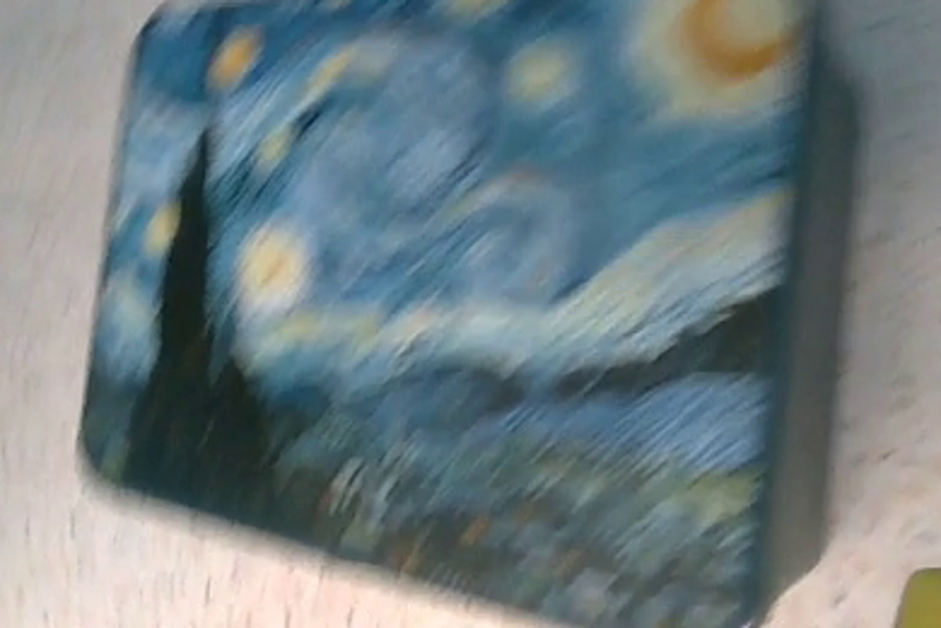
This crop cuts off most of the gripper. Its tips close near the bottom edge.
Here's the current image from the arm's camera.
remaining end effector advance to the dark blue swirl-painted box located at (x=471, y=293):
3.9 inches
